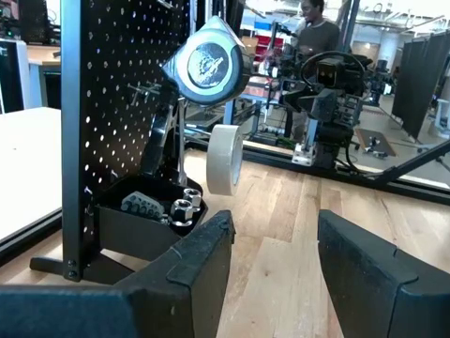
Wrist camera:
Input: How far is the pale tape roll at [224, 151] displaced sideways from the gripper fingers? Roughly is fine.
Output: Maybe 2 inches to the left.
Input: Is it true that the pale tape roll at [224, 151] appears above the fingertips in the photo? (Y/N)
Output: Y.
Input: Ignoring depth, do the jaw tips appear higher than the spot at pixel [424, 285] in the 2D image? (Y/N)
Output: Y.
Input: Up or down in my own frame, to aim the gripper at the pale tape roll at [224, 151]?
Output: Go down.
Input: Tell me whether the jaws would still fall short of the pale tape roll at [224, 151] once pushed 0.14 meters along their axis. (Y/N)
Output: Y
